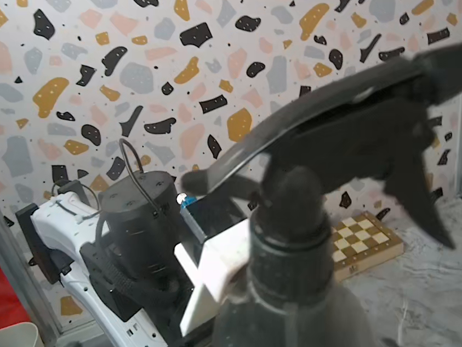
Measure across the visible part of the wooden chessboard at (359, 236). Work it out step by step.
True size ≈ 11.5 cm
Edges: (352, 217), (372, 266)
Size in pixels = √((372 − 352)² + (266 − 217)²) = 53 px
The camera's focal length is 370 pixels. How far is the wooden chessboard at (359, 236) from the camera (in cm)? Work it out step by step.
Distance = focal length × true size ÷ size in pixels = 370 × 11.5 ÷ 53 = 80.3 cm
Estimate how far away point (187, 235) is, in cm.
21.5
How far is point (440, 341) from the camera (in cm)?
59.9
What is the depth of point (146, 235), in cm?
27.9
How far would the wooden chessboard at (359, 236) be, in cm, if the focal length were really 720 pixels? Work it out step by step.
Distance = focal length × true size ÷ size in pixels = 720 × 11.5 ÷ 53 = 156.2 cm
